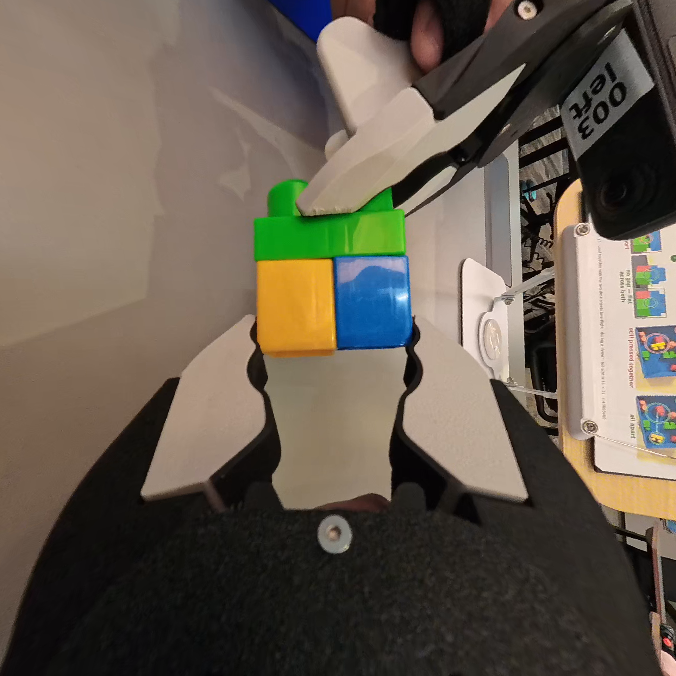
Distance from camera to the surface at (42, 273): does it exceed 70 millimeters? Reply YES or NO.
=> YES.
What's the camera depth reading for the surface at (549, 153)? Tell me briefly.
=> About 2323 millimeters.
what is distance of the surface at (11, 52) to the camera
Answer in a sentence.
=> I'd say 123 millimeters.
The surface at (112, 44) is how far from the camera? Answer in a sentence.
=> It's about 147 millimeters away.
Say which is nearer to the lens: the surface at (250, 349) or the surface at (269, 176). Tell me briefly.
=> Looks like the surface at (250, 349).
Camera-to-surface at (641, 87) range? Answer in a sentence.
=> It's roughly 116 millimeters from the lens.
